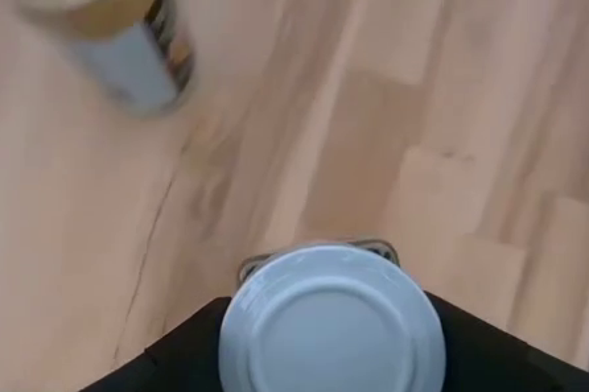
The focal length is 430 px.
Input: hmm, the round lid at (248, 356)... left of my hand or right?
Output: Left.
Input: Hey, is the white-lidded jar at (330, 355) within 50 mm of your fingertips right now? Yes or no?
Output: Yes.
